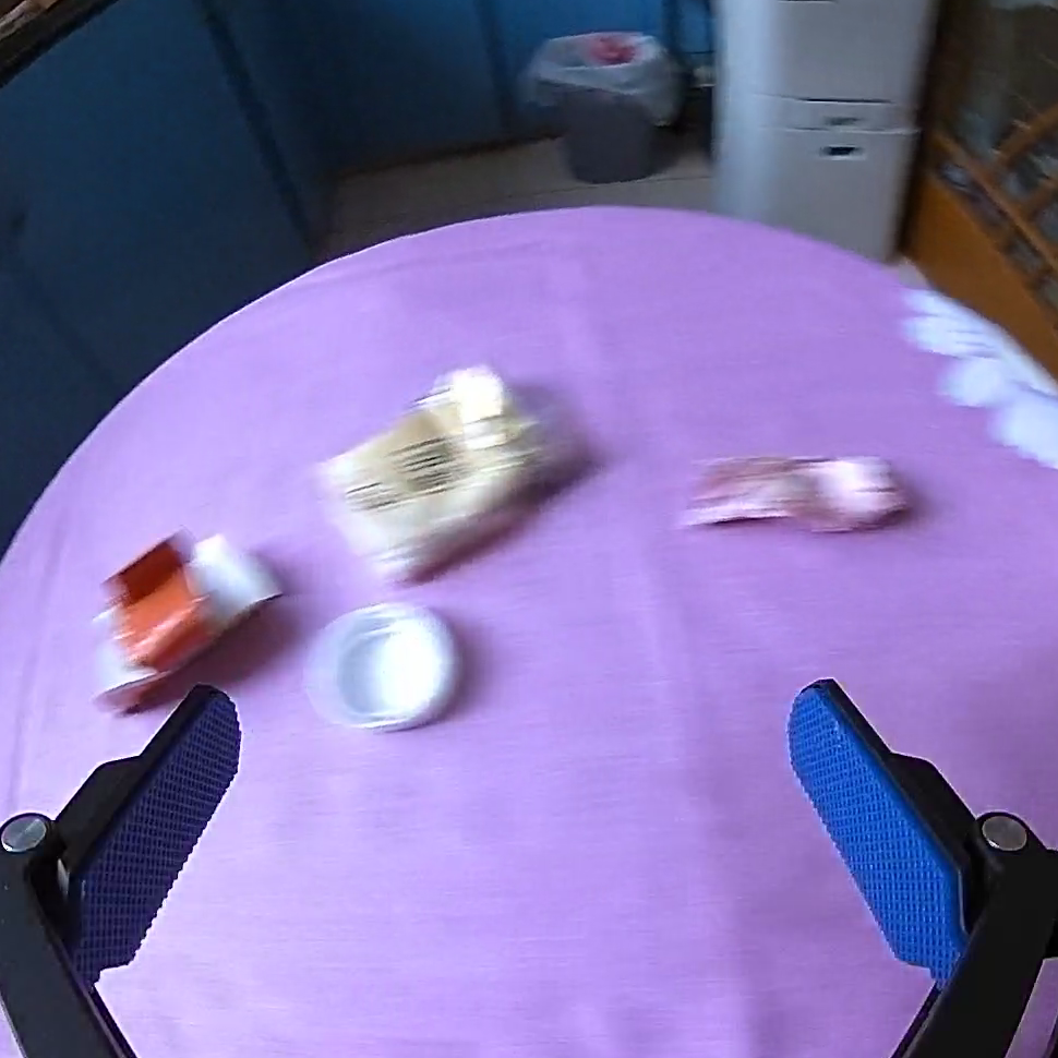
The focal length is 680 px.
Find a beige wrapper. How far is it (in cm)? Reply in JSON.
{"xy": [437, 469], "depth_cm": 23.6}
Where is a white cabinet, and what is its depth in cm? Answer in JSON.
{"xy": [830, 94], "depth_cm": 80.0}
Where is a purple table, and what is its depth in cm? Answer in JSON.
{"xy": [515, 900], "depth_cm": 16.8}
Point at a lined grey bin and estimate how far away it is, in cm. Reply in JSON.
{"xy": [603, 103], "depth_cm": 117.8}
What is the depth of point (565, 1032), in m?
0.14
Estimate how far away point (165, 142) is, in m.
0.77
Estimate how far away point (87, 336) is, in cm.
63.1
